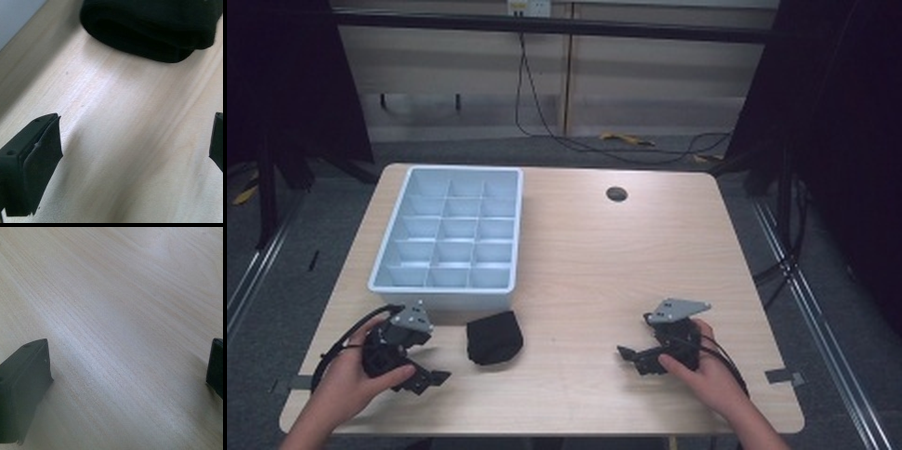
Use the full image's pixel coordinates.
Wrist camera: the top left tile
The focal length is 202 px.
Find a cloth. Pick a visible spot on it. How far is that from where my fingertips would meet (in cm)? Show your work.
Where the fingertips would meet: pixel (133, 125), depth ~ 11.4 cm
Cloth: pixel (151, 28), depth ~ 10.3 cm
Forward = object depth - fingertip depth = 10.3 - 11.4 = -1.1 cm
Right of the fingertips ~ 0.9 cm
Down from the fingertips ~ -5.0 cm
Total distance = sqrt(forward**2 + right**2 + down**2) = sqrt((-1.1)**2 + 0.9**2 + (-5.0)**2) = 5.2 cm
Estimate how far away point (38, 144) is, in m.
0.07
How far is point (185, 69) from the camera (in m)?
0.14
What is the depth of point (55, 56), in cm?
13.4
